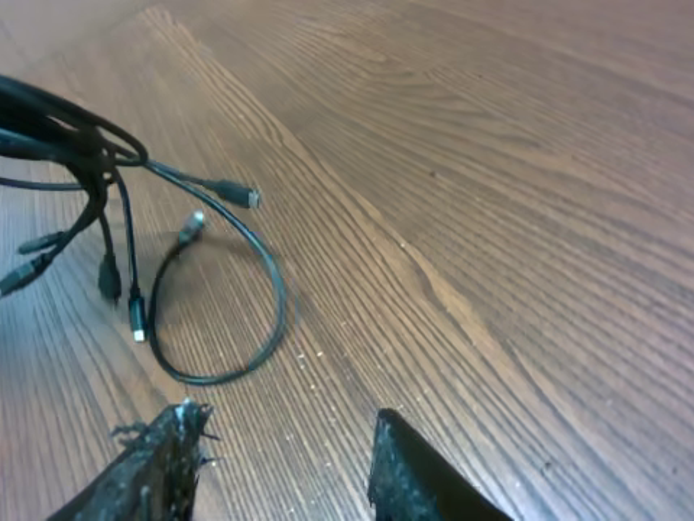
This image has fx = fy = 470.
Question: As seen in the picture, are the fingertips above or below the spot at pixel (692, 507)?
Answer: above

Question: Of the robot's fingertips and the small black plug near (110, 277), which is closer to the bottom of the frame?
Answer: the robot's fingertips

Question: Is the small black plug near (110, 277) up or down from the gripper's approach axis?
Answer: down

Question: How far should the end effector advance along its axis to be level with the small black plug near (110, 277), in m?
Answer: 0.240

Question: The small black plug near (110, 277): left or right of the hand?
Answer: left

